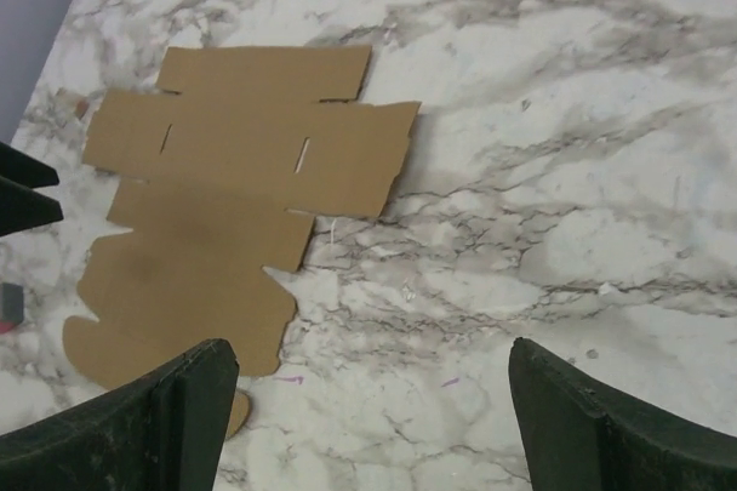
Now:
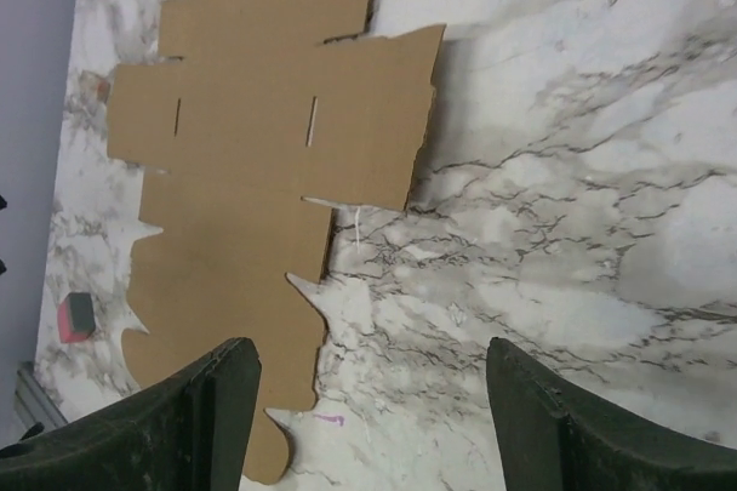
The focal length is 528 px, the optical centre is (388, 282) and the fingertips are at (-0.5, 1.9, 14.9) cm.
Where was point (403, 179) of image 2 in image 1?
[379, 200]
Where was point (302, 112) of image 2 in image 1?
[294, 147]
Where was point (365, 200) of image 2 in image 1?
[343, 213]
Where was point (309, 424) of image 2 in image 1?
[269, 386]
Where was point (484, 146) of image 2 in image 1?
[437, 182]
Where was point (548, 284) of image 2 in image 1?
[474, 272]
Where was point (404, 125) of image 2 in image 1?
[382, 165]
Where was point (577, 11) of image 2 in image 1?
[504, 110]
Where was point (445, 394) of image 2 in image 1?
[393, 351]
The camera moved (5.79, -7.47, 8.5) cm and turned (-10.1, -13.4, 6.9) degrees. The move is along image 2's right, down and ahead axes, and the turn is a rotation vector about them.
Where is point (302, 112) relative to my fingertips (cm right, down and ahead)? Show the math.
Match in image 1: (294, 147)
Lens distortion: small
Corrected for the turn = (294, 147) rotated by (10.1, 13.4, -6.9) degrees = (395, 51)
Shift in x = 395 − 302 = 93 px
Pixels from centre = 395 − 388 = 7 px
Depth = (focal length × move right − pixels from centre × move ahead) / shift = (528 × 5.79 − 7 × 8.5) / 93 = (3057.12 − 59.5) / 93 = 2997.62 / 93 = 32.2 cm
Right of the camera = (x − centre x) × depth / focal length = (302 − 388) × 32.2 / 528 = -5.2 cm
Down from the camera = (y − centre y) × depth / focal length = (112 − 282) × 32.2 / 528 = -10.4 cm
Offset = (right, down, depth) − fingertips = (-5.2, -10.4, 32.2) − (-0.5, 1.9, 14.9) = (-4.7, -12.3, 17.3) cm
Between the fingers? no
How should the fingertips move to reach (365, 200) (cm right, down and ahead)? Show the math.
Match in image 1: (343, 213)
Lens distortion: small
Corrected for the turn = (343, 213) rotated by (10.1, 13.4, -6.9) degrees = (454, 113)
Shift in x = 454 − 365 = 89 px
Pixels from centre = 454 − 388 = 66 px
Depth = (focal length × move right − pixels from centre × move ahead) / shift = (528 × 5.79 − 66 × 8.5) / 89 = (3057.12 − 561) / 89 = 2496.12 / 89 = 28.0 cm
Right of the camera = (x − centre x) × depth / focal length = (365 − 388) × 28.0 / 528 = -1.2 cm
Down from the camera = (y − centre y) × depth / focal length = (200 − 282) × 28.0 / 528 = -4.3 cm
Offset = (right, down, depth) − fingertips = (-1.2, -4.3, 28.0) − (-0.5, 1.9, 14.9) = (-0.7, -6.2, 13.1) cm
Between the fingers? no
